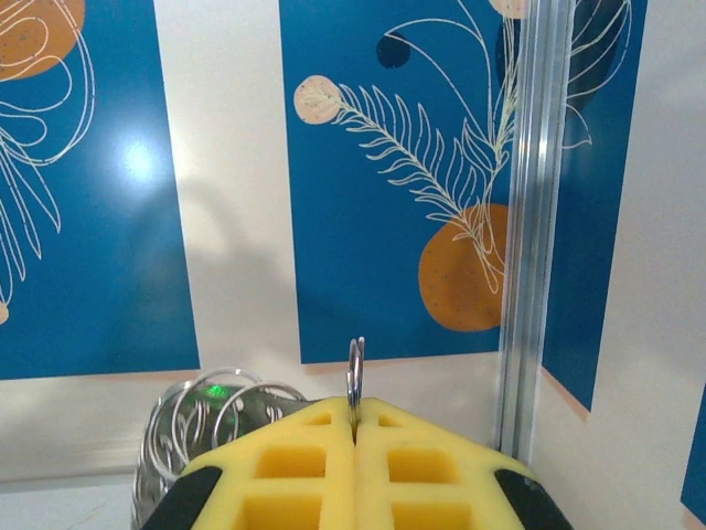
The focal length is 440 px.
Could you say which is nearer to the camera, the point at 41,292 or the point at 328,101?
the point at 328,101

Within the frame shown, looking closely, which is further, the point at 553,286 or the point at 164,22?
the point at 553,286

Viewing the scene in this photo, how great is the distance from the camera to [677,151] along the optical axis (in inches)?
12.40

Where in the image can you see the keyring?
(355, 370)

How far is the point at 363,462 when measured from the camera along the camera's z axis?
0.066 metres

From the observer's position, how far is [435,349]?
1.786 feet

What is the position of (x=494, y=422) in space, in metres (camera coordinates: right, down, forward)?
(0.192, 0.210, 0.575)

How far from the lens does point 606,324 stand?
397mm

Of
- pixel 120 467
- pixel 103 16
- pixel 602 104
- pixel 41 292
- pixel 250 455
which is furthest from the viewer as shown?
pixel 120 467

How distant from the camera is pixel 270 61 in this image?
448mm

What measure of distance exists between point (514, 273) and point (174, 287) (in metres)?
0.399

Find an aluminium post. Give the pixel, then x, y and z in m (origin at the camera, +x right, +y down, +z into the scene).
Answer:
(535, 221), at (0.208, -0.049, 0.486)

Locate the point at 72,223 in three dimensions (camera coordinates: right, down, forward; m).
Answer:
(-0.309, -0.046, 0.477)

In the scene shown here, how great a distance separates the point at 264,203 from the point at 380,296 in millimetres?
173

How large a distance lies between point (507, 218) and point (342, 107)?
22.8 centimetres

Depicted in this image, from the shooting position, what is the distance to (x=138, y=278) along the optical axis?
49.8 centimetres

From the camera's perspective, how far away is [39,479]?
0.542 metres

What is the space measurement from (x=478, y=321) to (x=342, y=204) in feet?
0.731

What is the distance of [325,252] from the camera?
1.656 feet
